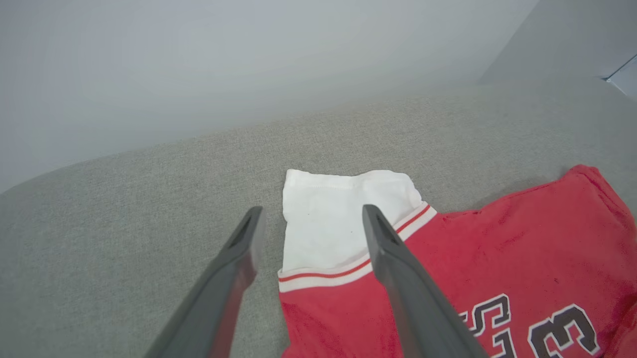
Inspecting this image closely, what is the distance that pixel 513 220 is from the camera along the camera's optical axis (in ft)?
0.89

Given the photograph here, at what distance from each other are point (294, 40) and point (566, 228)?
438 mm

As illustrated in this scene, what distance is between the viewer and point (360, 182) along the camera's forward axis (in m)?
0.28

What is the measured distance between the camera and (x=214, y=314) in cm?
6.0

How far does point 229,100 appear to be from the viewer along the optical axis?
44.7cm

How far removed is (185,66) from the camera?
0.38 metres

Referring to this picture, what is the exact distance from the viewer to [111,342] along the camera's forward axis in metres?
0.19

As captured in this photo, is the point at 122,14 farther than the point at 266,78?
No

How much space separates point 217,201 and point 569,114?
59.4 cm

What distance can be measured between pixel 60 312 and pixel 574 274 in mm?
501

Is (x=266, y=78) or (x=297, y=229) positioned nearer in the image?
(x=297, y=229)

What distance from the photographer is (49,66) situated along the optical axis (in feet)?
1.05

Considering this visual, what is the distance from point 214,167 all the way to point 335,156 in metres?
0.15

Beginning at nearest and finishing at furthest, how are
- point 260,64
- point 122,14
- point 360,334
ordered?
point 360,334 → point 122,14 → point 260,64

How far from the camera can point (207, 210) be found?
0.861 ft

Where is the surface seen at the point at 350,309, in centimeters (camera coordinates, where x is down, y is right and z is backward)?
(12.2, 2.9, -21.1)

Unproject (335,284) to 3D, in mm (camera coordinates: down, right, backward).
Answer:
(104, 17, -222)

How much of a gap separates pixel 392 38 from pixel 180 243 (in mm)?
445

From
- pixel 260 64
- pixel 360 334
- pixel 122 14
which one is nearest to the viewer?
pixel 360 334

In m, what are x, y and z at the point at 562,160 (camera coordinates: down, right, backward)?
(-0.014, 0.358, -0.341)

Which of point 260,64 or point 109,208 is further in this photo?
point 260,64

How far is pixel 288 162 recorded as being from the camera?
12.02 inches

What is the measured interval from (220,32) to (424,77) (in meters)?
0.41
